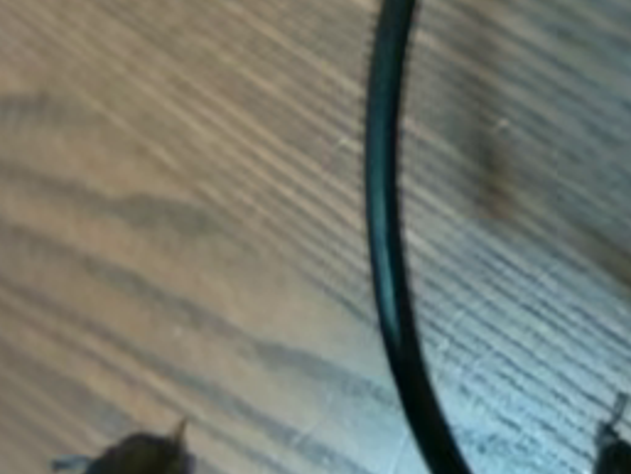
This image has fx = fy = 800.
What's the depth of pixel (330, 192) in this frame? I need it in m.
0.144 meters.
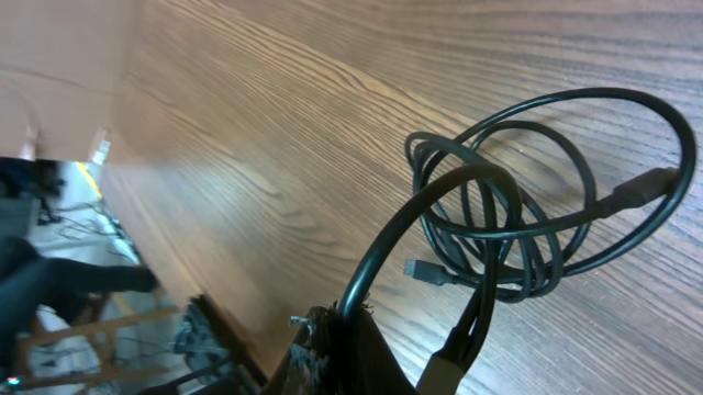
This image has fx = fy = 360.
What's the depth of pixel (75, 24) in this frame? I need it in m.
0.575 meters.
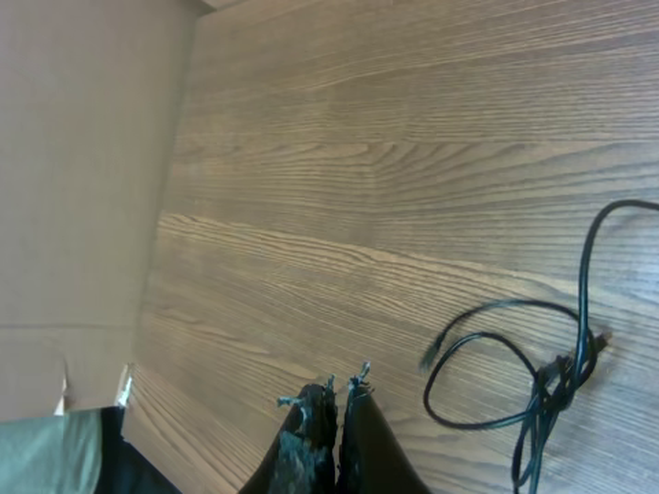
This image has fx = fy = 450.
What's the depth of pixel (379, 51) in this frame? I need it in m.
0.539 meters.
